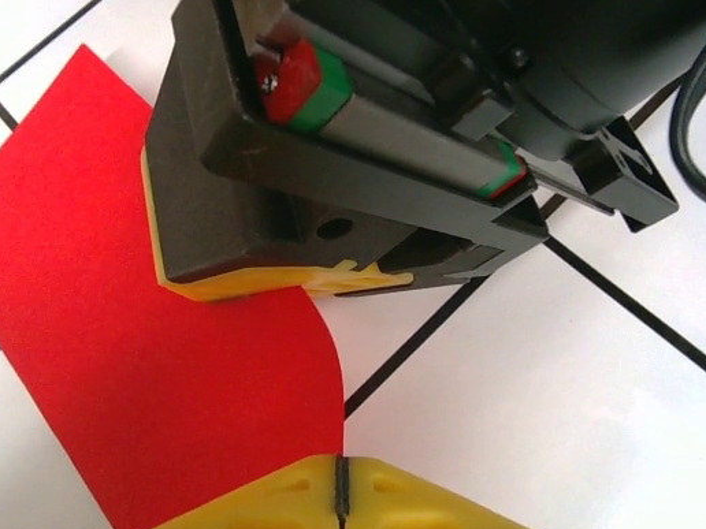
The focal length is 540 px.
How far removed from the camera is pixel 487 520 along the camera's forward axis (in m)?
0.068

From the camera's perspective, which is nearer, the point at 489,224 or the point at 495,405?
the point at 489,224

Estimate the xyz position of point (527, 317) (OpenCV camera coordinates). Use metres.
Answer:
(0.051, 0.016, 0.160)

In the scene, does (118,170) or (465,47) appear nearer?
(465,47)

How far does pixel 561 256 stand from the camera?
0.165 m

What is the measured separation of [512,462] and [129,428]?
0.366ft

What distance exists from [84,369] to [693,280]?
0.186 meters

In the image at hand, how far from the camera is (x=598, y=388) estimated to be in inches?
5.91

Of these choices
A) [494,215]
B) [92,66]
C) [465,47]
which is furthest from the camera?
[92,66]

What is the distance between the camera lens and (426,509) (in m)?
0.071

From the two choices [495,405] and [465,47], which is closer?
[465,47]

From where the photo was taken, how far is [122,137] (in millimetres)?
194

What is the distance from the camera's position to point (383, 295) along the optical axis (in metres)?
0.168

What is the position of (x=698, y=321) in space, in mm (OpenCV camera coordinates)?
(97, 16, 153)

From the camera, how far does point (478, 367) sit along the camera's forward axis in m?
0.157

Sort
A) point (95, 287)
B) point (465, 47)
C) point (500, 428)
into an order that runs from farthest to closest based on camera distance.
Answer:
point (95, 287), point (500, 428), point (465, 47)

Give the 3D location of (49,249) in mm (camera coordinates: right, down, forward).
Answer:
(-105, -5, 183)

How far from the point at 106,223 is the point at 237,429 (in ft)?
0.278

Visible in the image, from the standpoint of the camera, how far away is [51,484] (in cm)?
16.0

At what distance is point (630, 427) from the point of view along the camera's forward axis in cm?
14.6

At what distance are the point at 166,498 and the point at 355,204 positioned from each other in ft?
0.408

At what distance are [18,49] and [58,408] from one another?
158 millimetres

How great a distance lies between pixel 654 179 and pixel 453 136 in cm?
6.5
